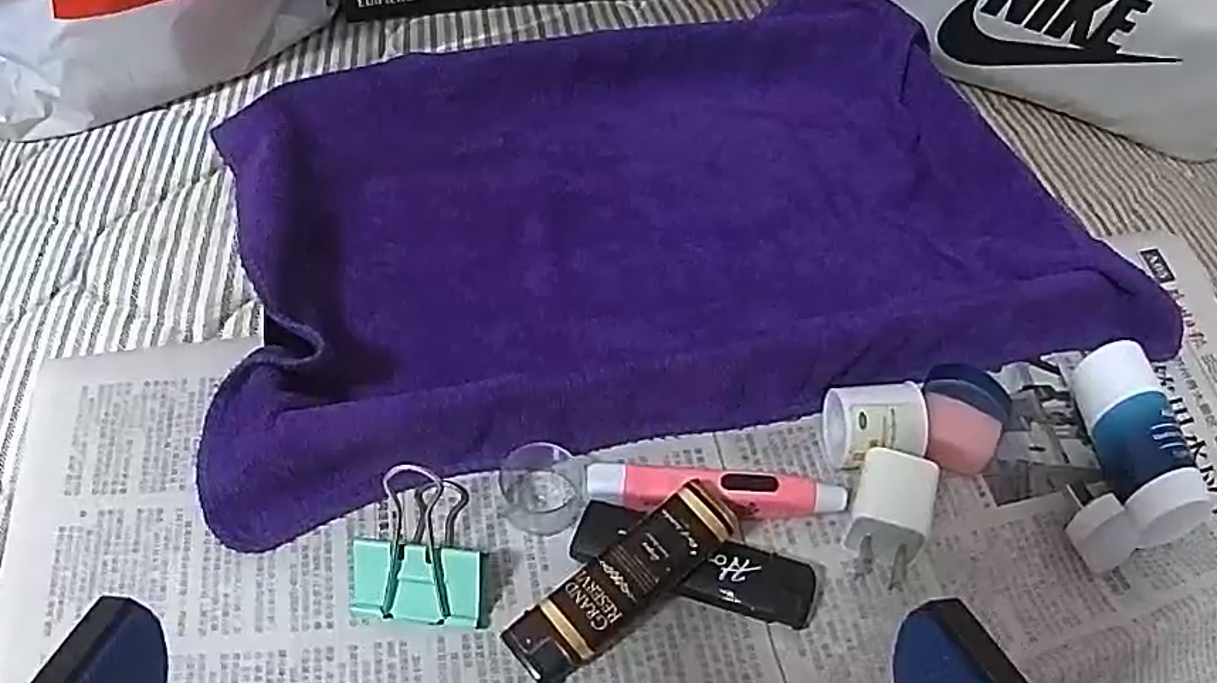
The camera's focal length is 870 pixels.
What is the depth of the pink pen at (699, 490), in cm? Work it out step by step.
True size ~ 8.8 cm
Opposite edges: (586, 480), (845, 503)
Size in the image = sqrt((845 - 586)**2 + (503 - 480)**2) = 260 px
Distance from the camera = focal length * true size / size in the image = 870 * 8.8 / 260 = 29.4 cm
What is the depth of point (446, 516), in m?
0.294
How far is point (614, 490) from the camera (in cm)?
28.3
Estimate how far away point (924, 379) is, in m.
0.314
